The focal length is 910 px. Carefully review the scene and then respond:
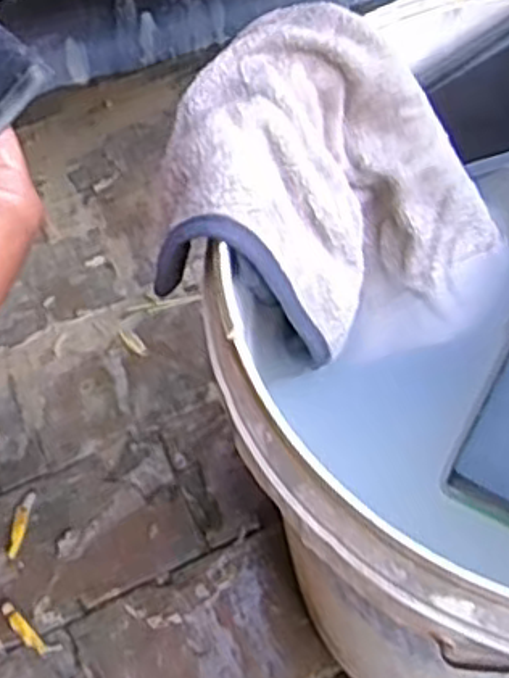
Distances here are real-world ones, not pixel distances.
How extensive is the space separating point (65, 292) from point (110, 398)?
107 millimetres

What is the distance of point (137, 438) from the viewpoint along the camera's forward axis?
0.715 metres

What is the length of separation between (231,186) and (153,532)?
38.1 cm

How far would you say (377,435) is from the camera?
1.322ft

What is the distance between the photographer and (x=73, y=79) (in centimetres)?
63.4

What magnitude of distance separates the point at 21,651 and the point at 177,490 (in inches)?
5.88

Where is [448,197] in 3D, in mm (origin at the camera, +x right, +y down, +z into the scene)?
(91, -66, 422)

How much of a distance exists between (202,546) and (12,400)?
0.196 m

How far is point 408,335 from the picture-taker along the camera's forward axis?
437 millimetres

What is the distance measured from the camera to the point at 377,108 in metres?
0.404

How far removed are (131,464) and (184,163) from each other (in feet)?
1.234

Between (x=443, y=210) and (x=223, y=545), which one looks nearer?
(x=443, y=210)

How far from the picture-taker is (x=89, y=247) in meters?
0.802

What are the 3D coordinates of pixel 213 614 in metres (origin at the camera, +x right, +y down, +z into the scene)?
(-0.028, 0.185, 0.641)

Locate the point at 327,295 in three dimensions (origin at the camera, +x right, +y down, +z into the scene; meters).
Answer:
(0.032, -0.020, 0.405)

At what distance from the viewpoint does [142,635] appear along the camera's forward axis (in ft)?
2.100

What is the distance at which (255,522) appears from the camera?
2.200ft

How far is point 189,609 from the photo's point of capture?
0.644 metres

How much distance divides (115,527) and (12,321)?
202 millimetres
